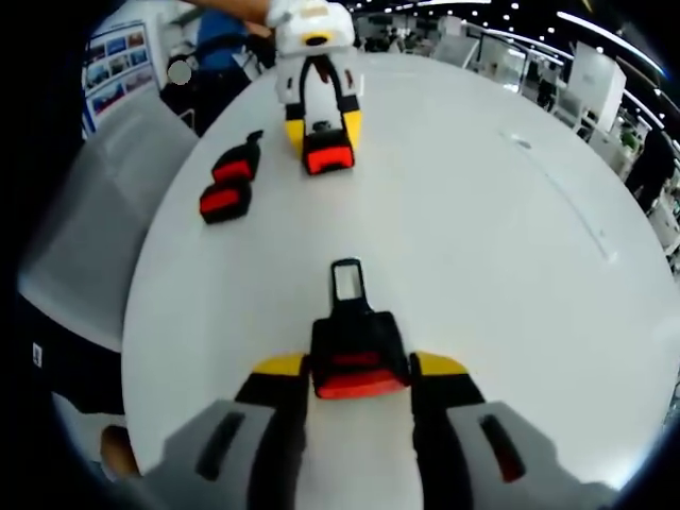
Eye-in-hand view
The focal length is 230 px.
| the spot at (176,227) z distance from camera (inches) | 8 |
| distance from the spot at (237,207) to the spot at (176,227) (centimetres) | 10 |
